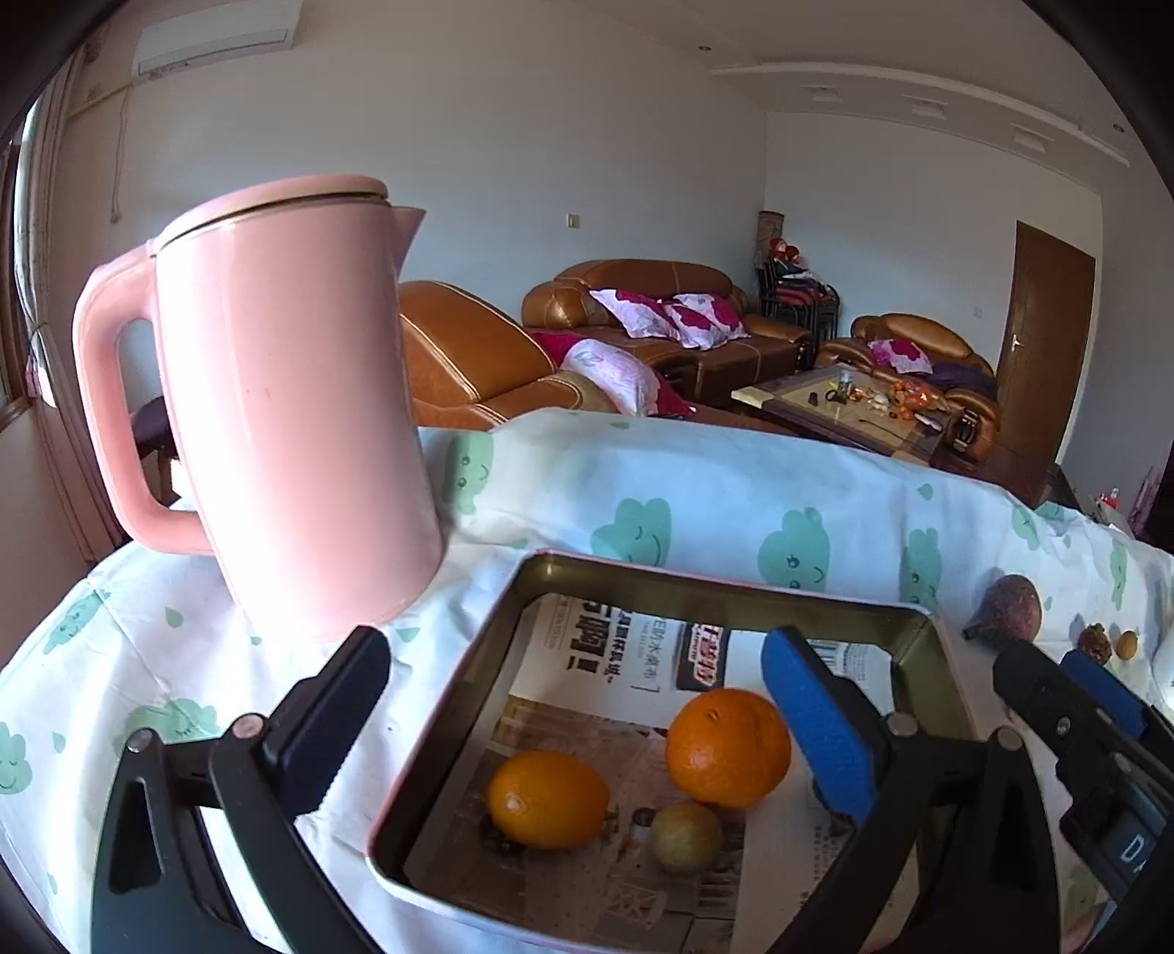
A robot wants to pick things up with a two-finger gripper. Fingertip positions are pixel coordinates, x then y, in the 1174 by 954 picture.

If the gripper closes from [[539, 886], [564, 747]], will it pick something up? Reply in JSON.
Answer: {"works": true}

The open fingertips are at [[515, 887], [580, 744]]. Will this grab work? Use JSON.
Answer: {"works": true}

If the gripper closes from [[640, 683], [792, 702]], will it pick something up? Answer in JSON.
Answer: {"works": false, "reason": "slips"}

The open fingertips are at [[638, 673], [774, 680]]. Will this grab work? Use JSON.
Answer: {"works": false, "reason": "misses"}

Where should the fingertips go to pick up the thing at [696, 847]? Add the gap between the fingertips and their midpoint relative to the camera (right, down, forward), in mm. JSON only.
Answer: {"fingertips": [[624, 783], [800, 795]], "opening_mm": 69, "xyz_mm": [51, 106, 133]}

